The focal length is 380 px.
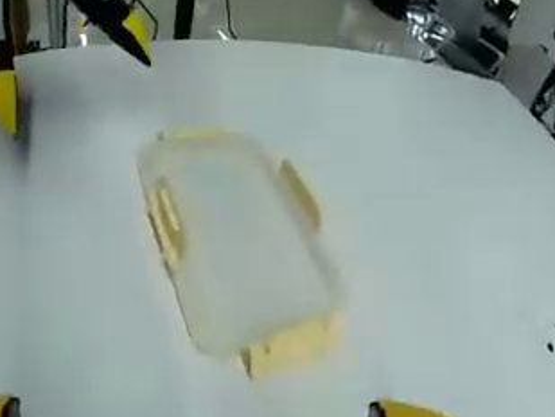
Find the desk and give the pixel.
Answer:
[548, 281]

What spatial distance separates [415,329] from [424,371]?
0.032 meters

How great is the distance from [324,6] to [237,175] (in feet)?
12.482

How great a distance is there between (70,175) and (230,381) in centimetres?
19.0

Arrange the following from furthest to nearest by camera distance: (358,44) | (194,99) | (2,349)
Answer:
(358,44)
(194,99)
(2,349)

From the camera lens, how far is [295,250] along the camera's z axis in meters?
0.269

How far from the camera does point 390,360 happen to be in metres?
0.234

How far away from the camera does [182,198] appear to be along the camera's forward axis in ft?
0.887

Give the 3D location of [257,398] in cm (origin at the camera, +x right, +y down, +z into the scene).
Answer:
(-0.7, 10.5, 19.3)

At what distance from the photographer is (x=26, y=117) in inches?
11.12

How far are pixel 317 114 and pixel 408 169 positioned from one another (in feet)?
0.379

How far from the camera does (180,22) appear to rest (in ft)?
2.250

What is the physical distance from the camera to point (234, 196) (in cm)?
28.6

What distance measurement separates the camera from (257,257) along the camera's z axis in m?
0.255

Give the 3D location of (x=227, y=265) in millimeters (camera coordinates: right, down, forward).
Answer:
(-32, 37, 244)

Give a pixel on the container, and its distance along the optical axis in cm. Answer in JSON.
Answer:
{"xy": [241, 241], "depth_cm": 26.0}

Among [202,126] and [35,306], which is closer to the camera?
[35,306]

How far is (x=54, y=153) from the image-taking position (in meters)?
0.264

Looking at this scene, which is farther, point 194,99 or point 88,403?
point 194,99
